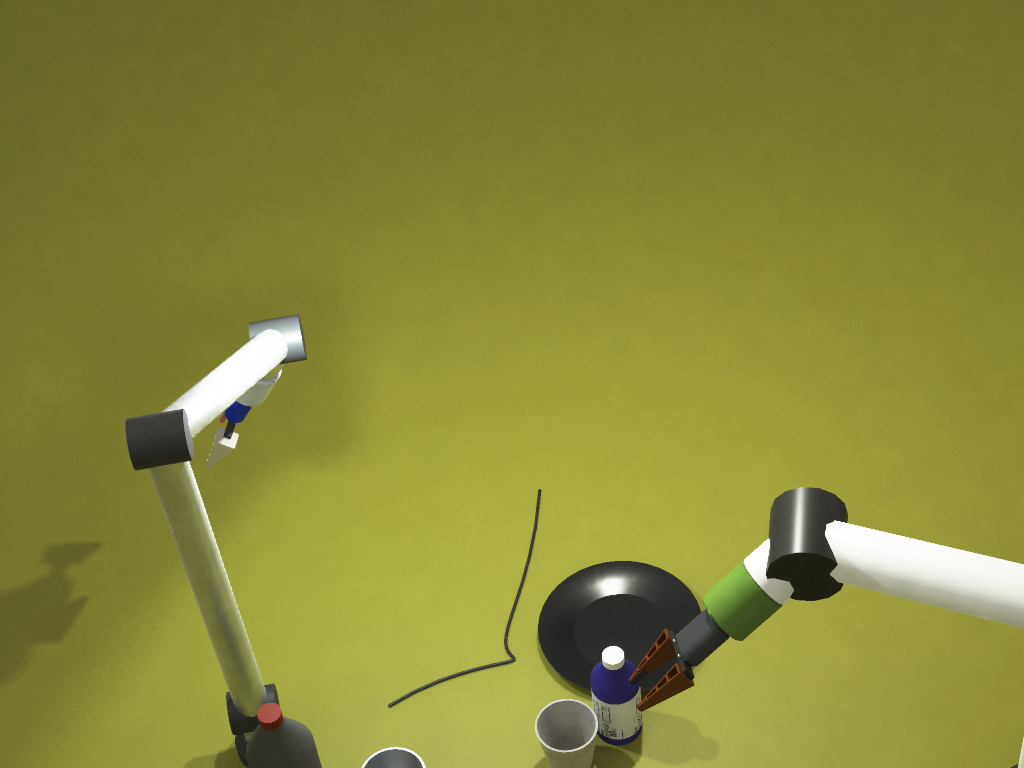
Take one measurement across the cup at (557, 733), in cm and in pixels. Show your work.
Physical span ≈ 8.3 cm
Endpoints: (536, 733), (596, 733)
Span in the image = 596 - 536 = 60 px
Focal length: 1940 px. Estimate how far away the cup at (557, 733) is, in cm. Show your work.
Distance = focal length · physical span / span in the image = 1940 · 8.3 / 60 = 268.4 cm
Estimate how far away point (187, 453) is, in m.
2.185
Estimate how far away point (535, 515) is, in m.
2.993
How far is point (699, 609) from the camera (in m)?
2.823
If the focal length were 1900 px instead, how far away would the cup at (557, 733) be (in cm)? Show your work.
Distance = focal length · physical span / span in the image = 1900 · 8.3 / 60 = 262.8 cm
